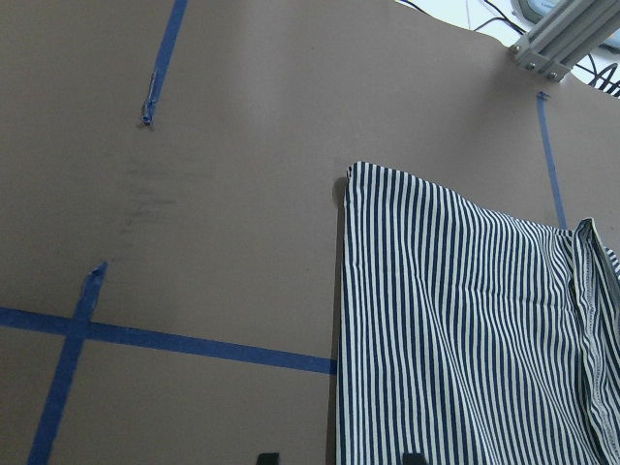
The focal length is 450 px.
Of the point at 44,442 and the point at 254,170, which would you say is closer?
the point at 44,442

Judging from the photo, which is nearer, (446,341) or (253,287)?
(253,287)

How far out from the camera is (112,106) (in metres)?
0.322

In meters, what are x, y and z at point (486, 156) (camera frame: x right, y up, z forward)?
(0.175, 0.078, 0.446)

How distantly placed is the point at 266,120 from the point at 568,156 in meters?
0.344

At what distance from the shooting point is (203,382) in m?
0.270

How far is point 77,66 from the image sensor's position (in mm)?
324

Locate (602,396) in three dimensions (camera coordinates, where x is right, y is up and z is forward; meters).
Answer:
(0.240, -0.133, 0.369)

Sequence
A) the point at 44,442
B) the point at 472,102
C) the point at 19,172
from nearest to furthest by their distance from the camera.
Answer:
1. the point at 44,442
2. the point at 19,172
3. the point at 472,102

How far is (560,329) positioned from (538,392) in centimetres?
6.4

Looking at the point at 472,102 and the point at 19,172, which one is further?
the point at 472,102

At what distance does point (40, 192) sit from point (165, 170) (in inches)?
3.07

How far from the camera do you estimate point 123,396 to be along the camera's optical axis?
252 mm

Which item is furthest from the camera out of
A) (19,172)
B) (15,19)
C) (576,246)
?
(576,246)

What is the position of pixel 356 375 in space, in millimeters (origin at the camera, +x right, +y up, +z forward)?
(30, -94, 301)

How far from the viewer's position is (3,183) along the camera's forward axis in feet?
0.899

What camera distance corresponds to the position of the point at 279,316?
0.996ft

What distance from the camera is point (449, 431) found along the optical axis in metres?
0.305

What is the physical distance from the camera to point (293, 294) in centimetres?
31.4

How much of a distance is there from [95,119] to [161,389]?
7.43 inches

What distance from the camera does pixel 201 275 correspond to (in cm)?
29.5

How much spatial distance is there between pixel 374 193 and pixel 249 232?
0.110 meters

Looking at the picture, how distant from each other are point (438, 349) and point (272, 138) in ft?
0.675
